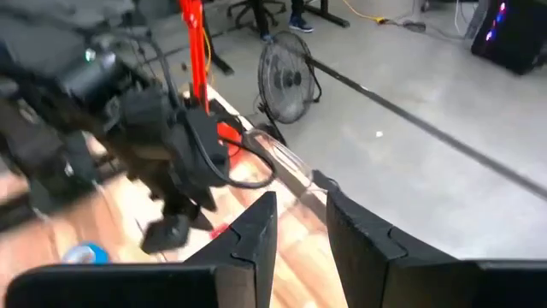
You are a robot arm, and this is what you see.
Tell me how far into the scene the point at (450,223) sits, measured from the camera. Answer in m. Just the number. 1.38
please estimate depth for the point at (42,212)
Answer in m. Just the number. 0.54
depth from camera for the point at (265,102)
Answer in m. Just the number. 1.67
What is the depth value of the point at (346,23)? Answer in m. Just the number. 3.04
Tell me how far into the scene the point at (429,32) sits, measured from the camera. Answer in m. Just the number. 2.76
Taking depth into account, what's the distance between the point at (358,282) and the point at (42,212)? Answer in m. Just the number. 0.68
